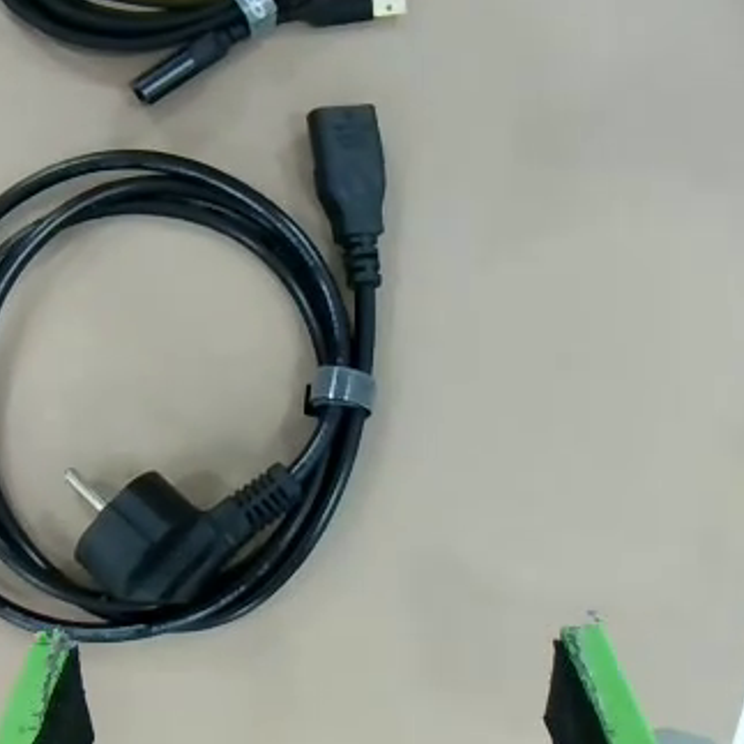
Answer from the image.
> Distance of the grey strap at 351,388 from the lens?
25.5 cm
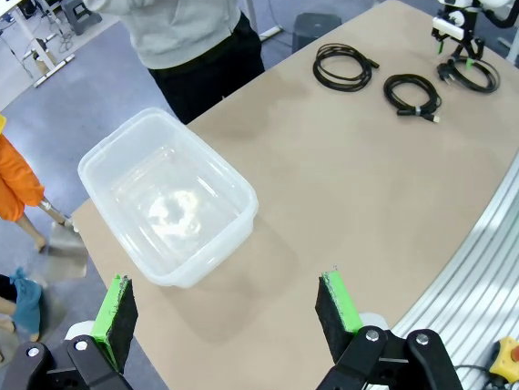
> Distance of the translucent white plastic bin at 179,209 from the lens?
63.7 cm
